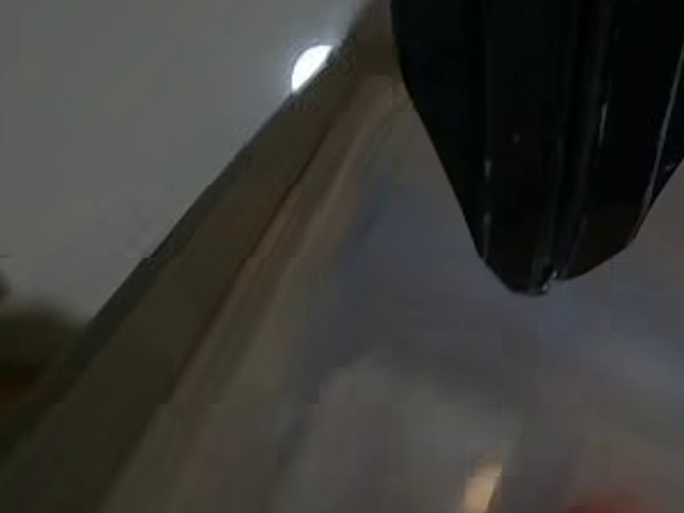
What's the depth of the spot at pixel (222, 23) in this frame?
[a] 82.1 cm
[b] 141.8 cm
[a]

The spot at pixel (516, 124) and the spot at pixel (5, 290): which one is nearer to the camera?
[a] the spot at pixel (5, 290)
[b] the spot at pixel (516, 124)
[b]

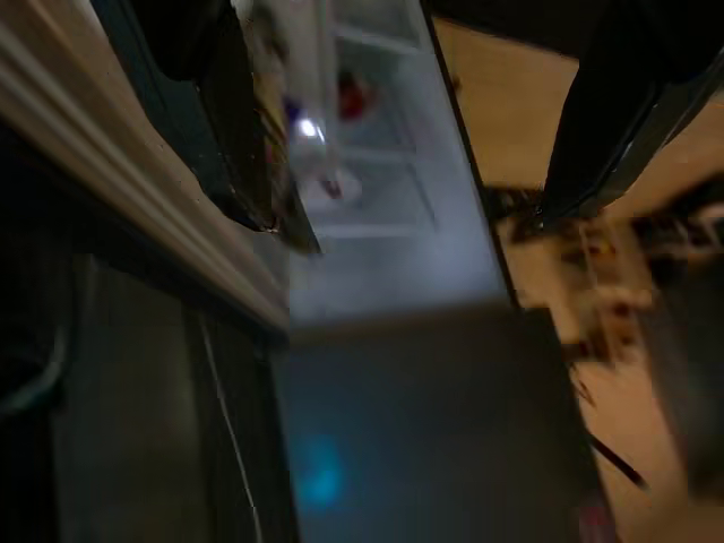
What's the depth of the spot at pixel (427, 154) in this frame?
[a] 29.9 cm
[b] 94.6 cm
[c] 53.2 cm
[b]

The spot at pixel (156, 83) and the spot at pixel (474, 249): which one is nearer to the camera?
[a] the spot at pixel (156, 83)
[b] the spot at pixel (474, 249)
[a]

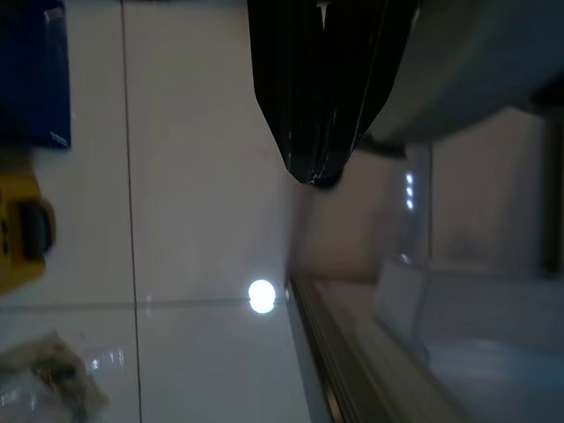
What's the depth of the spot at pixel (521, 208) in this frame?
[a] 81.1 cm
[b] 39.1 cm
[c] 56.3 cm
[a]

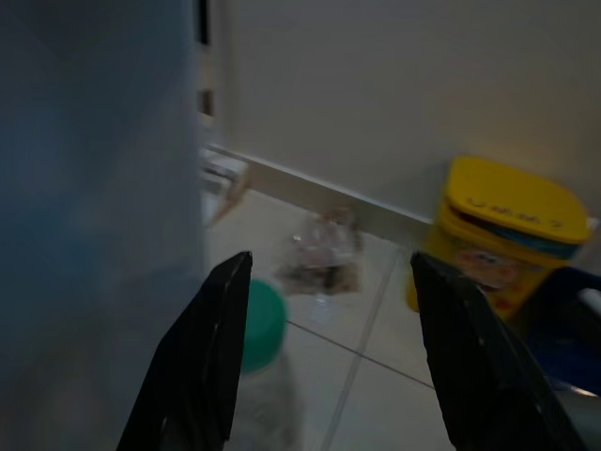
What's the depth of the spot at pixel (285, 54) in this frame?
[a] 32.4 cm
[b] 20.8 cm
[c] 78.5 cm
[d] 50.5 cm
[c]

